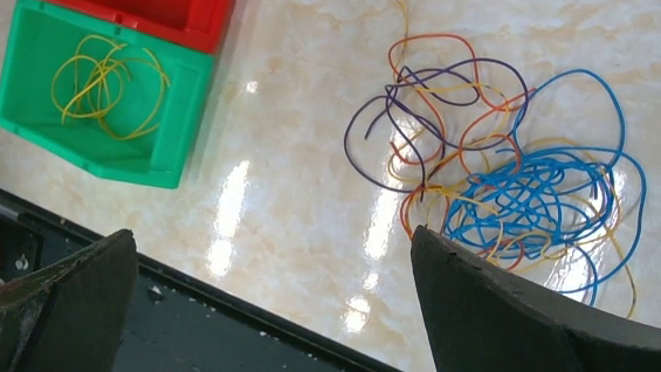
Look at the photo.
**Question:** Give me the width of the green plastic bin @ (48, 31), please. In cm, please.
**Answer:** 11.8 centimeters

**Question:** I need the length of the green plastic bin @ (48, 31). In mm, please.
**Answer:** 187 millimeters

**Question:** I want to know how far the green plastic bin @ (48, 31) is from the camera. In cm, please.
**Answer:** 42.2 centimeters

